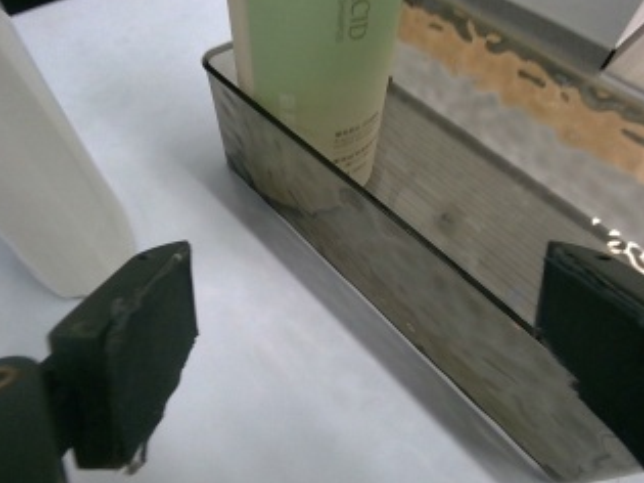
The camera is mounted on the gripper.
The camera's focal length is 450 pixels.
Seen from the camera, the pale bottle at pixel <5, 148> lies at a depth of 160 mm.
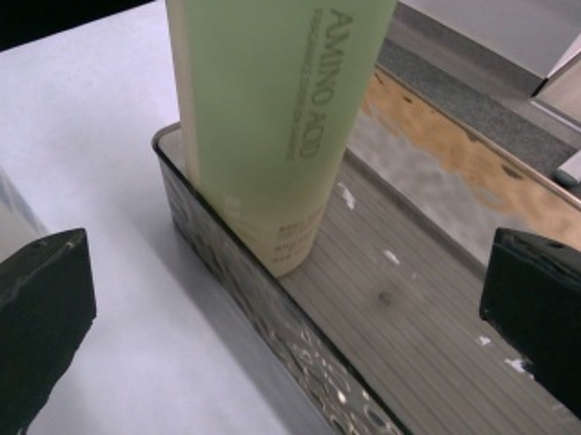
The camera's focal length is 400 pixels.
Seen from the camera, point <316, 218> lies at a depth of 213 mm.
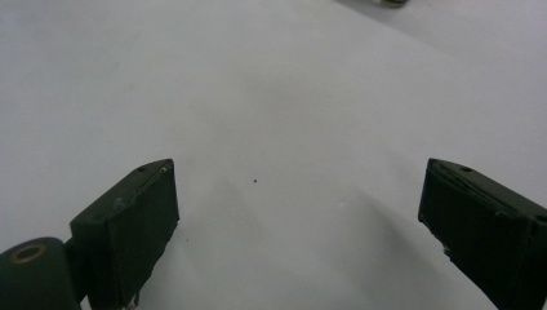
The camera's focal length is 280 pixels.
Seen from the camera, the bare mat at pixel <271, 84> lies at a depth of 143 mm.
